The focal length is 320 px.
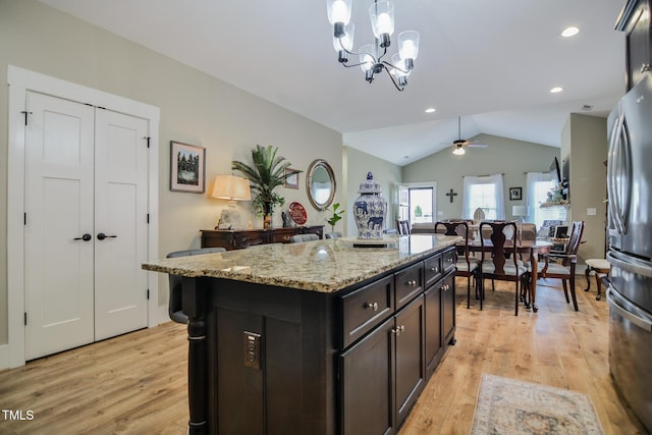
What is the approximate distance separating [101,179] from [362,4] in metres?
2.66

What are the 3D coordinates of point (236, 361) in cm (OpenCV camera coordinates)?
(-34, 55, 123)

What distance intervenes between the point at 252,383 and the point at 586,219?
21.9 feet

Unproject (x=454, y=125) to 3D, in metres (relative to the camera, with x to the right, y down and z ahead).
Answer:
(3.45, -2.46, 8.62)

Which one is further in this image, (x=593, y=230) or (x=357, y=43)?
(x=593, y=230)

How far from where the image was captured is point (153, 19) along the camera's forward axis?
269cm

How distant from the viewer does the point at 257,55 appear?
3.33 m

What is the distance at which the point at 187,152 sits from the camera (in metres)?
3.45

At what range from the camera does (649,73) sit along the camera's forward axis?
58.2 inches

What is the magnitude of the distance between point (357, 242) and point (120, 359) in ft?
6.54

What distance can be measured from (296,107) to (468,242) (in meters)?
3.06

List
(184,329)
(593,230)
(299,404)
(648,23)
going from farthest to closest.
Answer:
(593,230) > (184,329) > (648,23) > (299,404)

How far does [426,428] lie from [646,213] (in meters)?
1.46

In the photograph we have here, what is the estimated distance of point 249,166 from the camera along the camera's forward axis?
4.20 meters

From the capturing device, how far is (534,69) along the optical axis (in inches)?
142

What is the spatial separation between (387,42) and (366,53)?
0.50 meters

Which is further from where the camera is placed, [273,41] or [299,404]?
[273,41]

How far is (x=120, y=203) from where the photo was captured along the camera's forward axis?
2916 millimetres

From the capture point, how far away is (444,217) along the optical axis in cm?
1055

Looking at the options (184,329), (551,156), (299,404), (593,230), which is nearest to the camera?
(299,404)

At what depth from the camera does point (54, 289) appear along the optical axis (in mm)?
2521

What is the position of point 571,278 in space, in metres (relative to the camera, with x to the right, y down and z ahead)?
(2.77, 0.69, 3.64)

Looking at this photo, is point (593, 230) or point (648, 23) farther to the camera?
point (593, 230)
